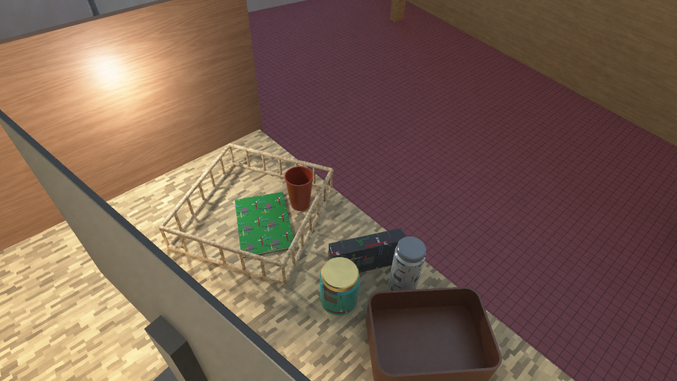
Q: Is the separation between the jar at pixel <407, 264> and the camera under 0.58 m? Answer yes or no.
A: No.
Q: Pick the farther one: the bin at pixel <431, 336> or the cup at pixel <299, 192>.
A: cup
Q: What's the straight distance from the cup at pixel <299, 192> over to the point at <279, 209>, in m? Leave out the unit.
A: 0.09
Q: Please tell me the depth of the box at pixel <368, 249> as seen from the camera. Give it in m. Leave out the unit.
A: 0.87
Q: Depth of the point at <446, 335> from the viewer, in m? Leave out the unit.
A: 0.82
